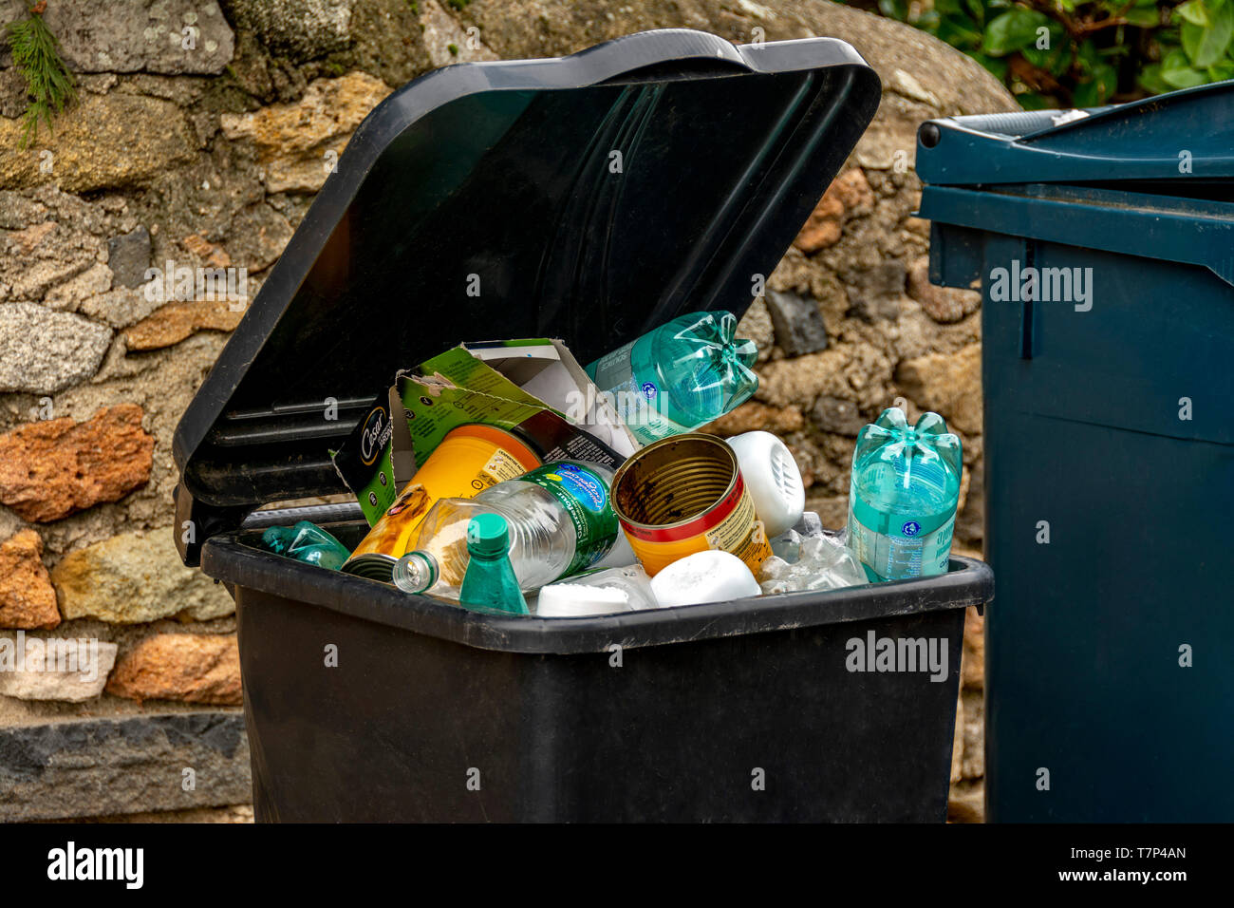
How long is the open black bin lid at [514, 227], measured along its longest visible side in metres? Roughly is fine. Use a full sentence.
At its longest, the open black bin lid at [514, 227] measures roughly 0.7 metres.
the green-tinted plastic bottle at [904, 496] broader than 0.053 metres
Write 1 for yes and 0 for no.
1
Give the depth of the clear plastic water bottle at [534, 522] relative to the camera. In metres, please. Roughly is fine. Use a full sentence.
The clear plastic water bottle at [534, 522] is at a depth of 1.6 metres.
